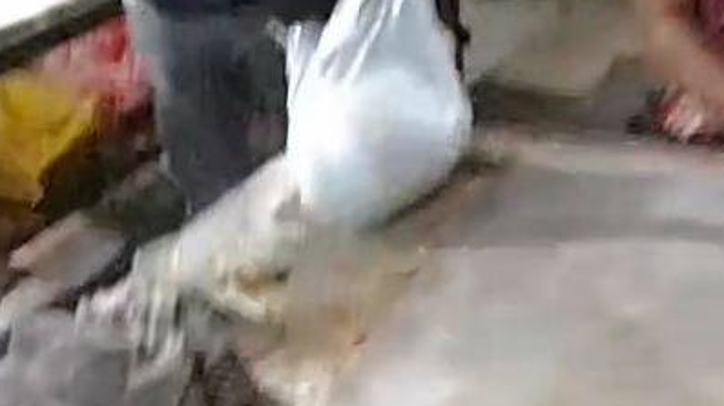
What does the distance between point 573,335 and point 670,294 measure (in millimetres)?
118

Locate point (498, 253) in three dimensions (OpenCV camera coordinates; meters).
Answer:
(0.149, 0.056, 1.284)

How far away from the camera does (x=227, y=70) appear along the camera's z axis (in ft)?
7.095

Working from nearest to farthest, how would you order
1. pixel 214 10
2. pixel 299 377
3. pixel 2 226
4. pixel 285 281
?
pixel 299 377, pixel 285 281, pixel 214 10, pixel 2 226

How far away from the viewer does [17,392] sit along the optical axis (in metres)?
0.988

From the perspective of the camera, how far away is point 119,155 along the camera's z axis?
2.917 meters

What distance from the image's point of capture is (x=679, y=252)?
4.104ft

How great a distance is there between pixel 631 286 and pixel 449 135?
11.27 inches

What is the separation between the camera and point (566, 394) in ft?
3.571

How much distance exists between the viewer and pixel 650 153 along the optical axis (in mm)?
1451

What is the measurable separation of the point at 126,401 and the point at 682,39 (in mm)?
805

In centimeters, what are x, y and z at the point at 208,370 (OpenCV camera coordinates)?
(-12.6, 13.8, 96.6)

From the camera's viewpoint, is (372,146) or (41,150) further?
(41,150)

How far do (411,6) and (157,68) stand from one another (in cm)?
91.4

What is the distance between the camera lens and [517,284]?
1.231 m

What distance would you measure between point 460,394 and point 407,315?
0.437ft

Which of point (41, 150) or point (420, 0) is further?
point (41, 150)

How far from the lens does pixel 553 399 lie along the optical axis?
1083 millimetres

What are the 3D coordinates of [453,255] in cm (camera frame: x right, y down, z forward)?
(10.0, 5.8, 128.7)

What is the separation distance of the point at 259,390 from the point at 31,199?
1.845 meters

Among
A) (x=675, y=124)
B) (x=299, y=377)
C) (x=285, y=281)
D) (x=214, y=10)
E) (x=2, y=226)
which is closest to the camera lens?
(x=299, y=377)

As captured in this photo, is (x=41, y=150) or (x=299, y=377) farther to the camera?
(x=41, y=150)

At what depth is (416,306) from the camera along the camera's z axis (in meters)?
1.204
